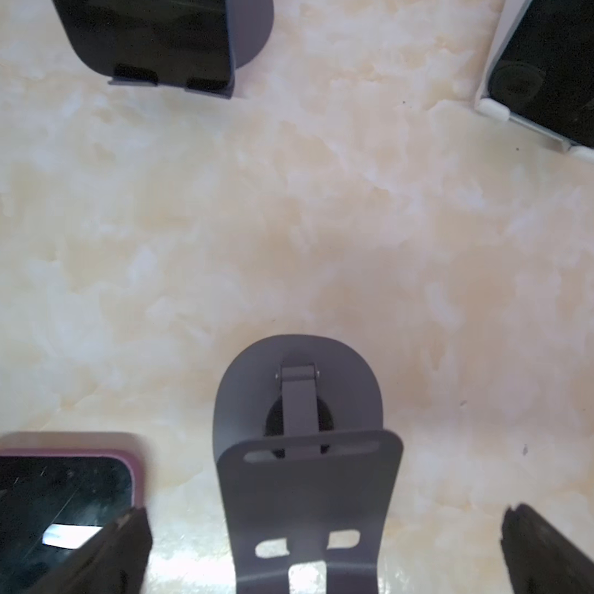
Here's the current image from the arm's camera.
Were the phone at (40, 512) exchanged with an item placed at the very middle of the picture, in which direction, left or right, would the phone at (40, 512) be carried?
right
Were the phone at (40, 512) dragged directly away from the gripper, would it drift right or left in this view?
left
